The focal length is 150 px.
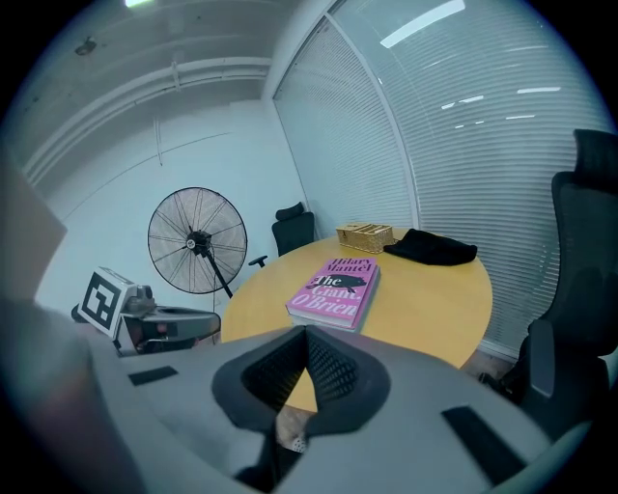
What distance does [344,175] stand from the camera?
96.1 centimetres

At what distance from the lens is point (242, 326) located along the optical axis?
37.5 cm

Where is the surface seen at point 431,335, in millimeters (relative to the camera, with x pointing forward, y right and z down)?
(192, 218, 154)

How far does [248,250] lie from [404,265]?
1.47 metres

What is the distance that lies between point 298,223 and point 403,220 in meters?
0.99

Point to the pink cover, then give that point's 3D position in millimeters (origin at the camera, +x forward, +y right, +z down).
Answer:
(337,287), at (325, 65, 87)

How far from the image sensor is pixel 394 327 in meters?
0.24

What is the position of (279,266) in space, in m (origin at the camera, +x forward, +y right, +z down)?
(0.766, -0.157, 0.093)

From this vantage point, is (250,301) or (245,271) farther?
(245,271)

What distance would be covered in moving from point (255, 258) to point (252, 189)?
0.75 m

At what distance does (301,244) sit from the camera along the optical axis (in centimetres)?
147.9

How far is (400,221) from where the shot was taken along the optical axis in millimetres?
759

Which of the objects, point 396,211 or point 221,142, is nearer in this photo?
point 396,211

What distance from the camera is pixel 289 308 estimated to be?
0.32 m

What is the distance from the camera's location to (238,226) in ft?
3.21

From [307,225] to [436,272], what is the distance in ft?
4.05

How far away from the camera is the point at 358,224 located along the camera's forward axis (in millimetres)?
716
